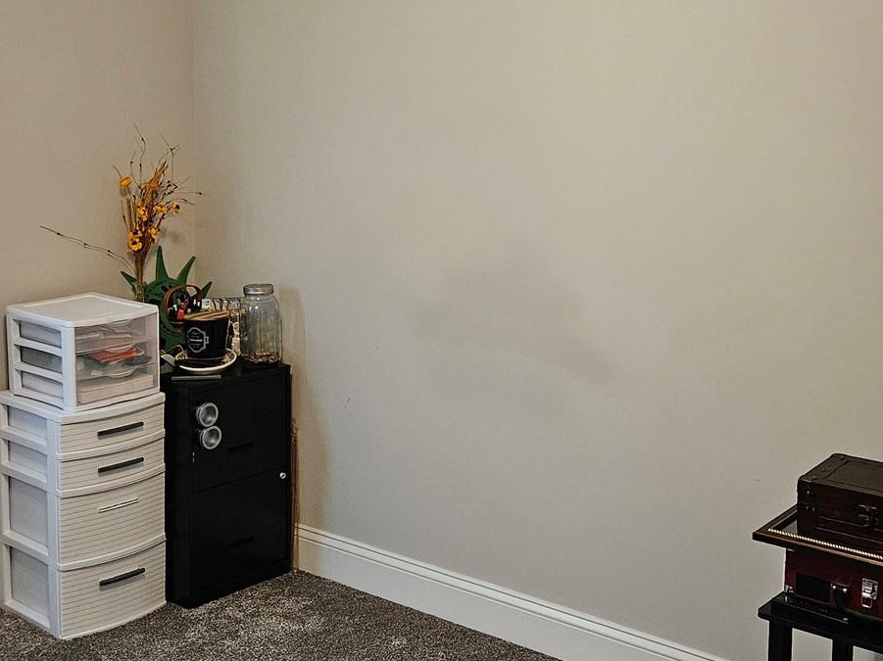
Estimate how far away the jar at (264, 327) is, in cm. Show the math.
Edges: (261, 282), (261, 363)
Real size ≈ 23.5 cm
Size in pixels = 363 - 282 = 81 px
Focal length ≈ 1330 px
Distance from the camera = focal length · real size / size in pixels = 1330 · 23.5 / 81 = 385.9 cm
